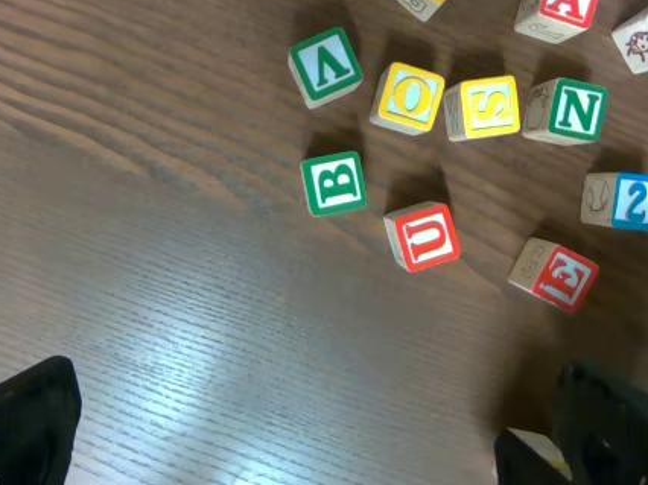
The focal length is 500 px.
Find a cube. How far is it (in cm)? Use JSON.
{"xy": [324, 66], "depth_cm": 25.3}
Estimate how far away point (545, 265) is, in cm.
26.7
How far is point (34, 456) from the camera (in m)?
0.08
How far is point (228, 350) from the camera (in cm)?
29.2
